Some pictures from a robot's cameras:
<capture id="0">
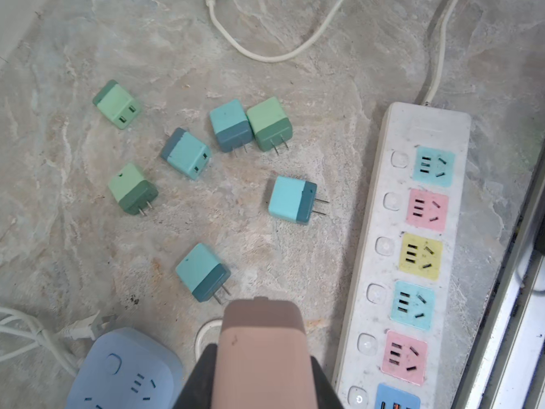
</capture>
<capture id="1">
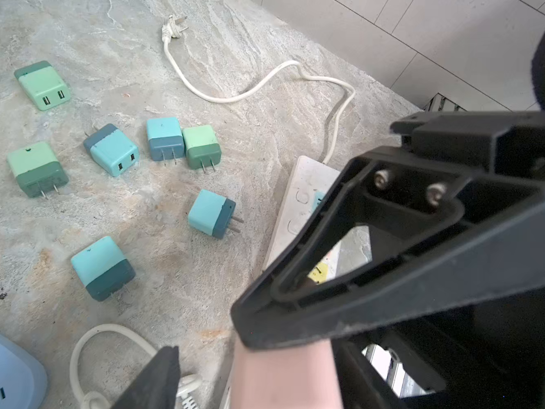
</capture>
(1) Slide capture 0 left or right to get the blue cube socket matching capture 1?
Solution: left
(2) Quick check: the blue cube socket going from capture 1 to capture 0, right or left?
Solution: right
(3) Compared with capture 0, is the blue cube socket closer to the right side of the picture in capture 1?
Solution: no
